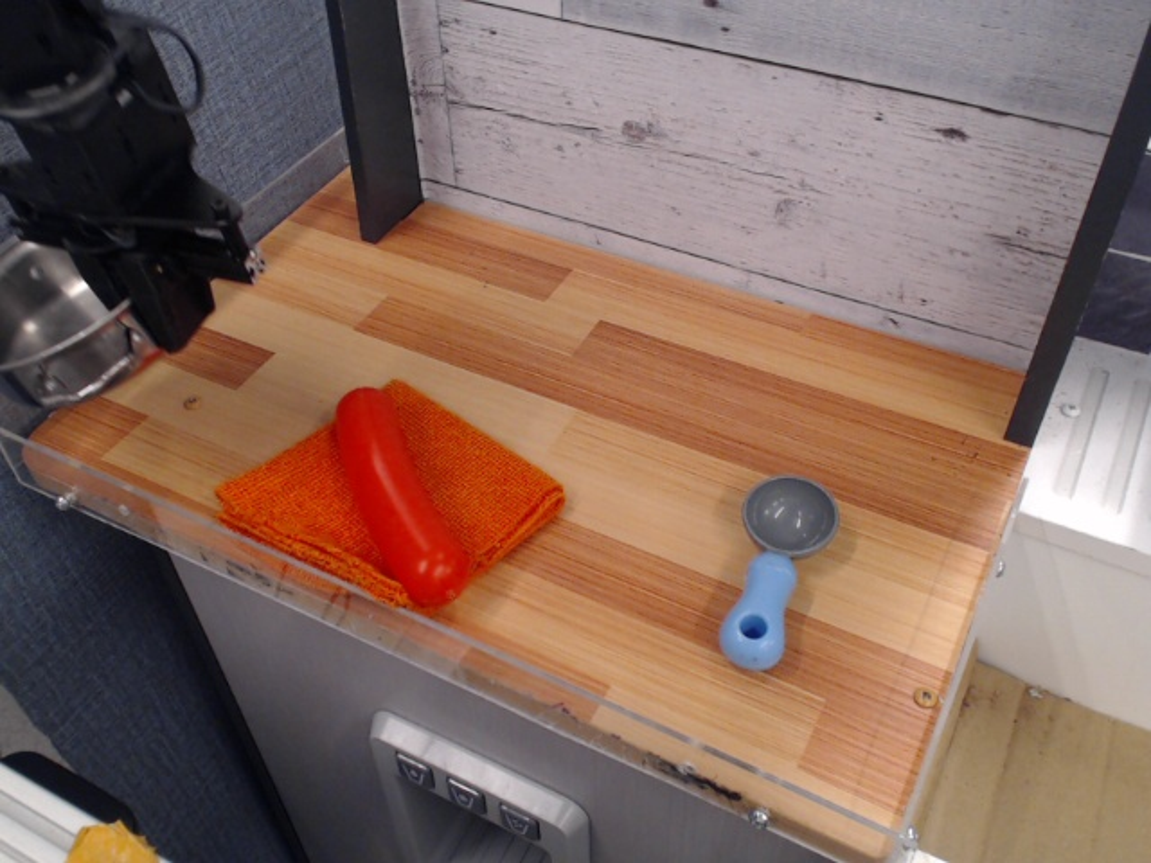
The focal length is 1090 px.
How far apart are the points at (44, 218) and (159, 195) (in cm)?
5.7
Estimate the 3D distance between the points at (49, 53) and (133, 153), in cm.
4.4
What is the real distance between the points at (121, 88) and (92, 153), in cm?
2.3
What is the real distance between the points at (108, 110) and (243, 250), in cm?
5.8
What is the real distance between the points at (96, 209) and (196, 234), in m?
0.033
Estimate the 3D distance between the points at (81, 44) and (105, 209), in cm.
5.3
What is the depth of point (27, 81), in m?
0.323
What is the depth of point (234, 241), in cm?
36.3
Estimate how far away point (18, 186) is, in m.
0.373
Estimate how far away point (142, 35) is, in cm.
35.1
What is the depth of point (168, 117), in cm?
36.8
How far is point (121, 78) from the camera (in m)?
0.344
